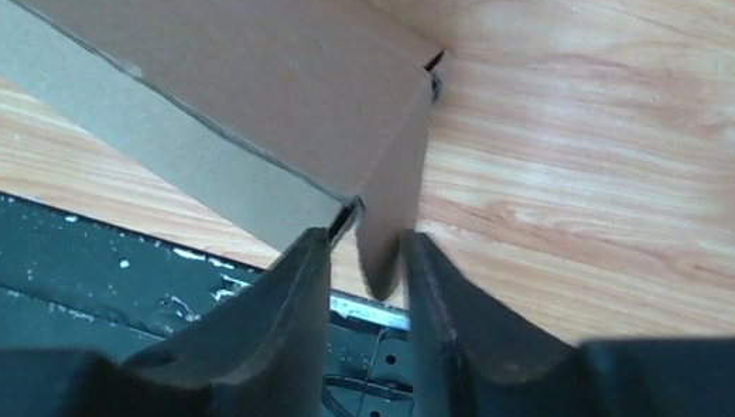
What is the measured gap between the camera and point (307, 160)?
0.149 metres

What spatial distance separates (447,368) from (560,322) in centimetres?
29.6

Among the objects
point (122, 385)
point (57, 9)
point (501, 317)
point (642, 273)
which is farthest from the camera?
point (642, 273)

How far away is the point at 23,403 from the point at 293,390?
6.0cm

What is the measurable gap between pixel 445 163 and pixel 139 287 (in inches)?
8.22

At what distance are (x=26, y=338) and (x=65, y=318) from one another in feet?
0.115

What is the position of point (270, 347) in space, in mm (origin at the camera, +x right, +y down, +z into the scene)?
(-12, 17, 78)

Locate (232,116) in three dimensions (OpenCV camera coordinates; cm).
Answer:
(-3.4, -2.3, 15.0)

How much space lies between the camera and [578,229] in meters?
0.336

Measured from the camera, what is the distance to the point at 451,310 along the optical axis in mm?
93

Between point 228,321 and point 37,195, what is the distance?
0.351m

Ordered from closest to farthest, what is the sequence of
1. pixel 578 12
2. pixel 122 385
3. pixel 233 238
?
pixel 122 385
pixel 578 12
pixel 233 238

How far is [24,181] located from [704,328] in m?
0.416

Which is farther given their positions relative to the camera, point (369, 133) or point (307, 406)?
point (369, 133)

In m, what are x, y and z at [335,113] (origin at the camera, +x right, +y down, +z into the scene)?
(-0.008, -0.025, 0.156)

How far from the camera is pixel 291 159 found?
0.487ft

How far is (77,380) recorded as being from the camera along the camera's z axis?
0.035 m

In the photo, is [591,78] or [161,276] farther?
[161,276]

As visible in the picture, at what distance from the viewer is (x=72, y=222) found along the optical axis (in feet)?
1.258

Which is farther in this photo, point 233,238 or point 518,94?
point 233,238

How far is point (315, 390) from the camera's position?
118 mm

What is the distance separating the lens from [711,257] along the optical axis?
1.081ft

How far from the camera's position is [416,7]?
0.315 metres
